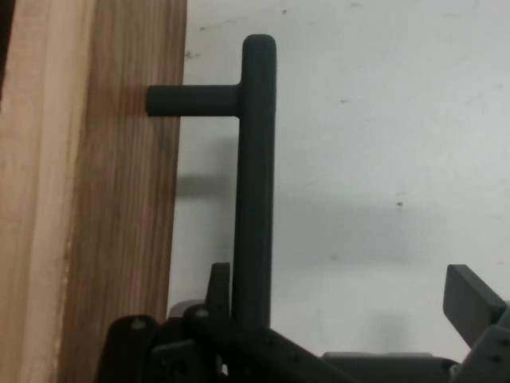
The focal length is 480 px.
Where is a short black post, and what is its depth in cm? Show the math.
Location: (192, 100)
Edge pixels: (192, 85), (192, 116)
Apparent size = 116 - 85 = 31 px
Real size ≈ 1.2 cm
Depth = focal length × real size / apparent size = 480 × 1.2 / 31 = 18.6 cm
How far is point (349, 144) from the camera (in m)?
0.259
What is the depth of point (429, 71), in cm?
26.3
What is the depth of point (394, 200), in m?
0.250
